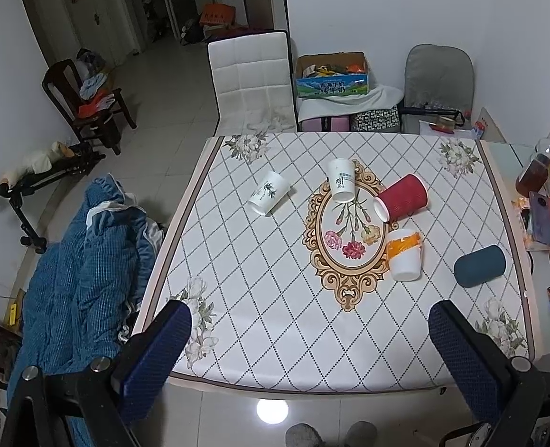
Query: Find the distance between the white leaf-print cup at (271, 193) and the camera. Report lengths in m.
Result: 0.7
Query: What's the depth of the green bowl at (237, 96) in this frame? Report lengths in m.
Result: green bowl not found
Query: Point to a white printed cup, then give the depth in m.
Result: (340, 180), 0.6 m
